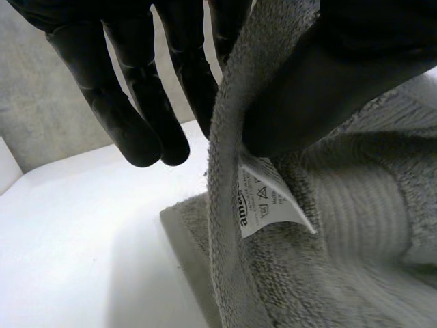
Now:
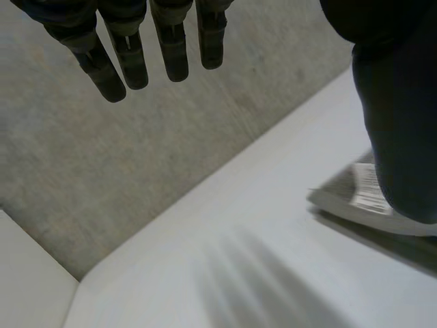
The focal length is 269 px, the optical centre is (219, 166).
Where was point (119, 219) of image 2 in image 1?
[85, 128]
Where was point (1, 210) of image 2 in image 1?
out of view
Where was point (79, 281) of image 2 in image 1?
[24, 173]
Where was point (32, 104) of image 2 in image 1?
out of view
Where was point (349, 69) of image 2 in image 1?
hidden
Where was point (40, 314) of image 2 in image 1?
out of view
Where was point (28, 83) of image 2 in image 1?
out of view
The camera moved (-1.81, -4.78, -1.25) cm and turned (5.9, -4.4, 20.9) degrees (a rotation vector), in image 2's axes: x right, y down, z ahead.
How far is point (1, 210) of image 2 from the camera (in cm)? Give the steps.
Same point in image 1: out of view, so can't triangulate
Estimated depth: about 57.7 cm
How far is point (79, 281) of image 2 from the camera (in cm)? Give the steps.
Same point in image 1: (24, 173)
Lens distortion: small
Corrected for the turn = (24, 173) rotated by (-5.9, 4.4, -20.9) degrees = (69, 263)
Disparity in y = 263 - 281 = -18 px
Pixels from centre = 263 - 166 = 97 px
Depth = (focal length * move down - pixels from centre * move ahead) / disparity = (269 * (-4.78) - 97 * (-1.25)) / (-18) = (-1285.82 - (-121.25)) / (-18) = -1164.57 / (-18) = 64.7 cm
